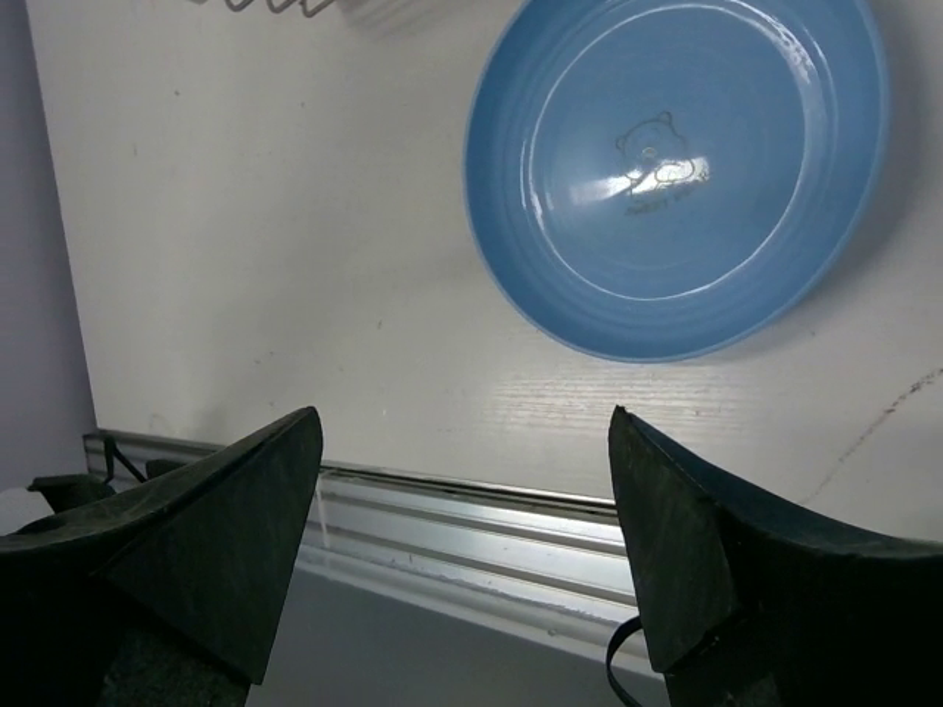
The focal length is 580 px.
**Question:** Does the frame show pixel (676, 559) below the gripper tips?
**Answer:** Yes

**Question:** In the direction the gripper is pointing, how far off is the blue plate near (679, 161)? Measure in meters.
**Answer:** Roughly 0.172 meters

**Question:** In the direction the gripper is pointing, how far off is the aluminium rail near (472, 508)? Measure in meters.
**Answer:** Roughly 0.088 meters

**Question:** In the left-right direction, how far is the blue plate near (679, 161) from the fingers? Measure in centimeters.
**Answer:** 10.0 centimeters right

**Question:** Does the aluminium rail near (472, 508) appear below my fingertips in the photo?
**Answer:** Yes

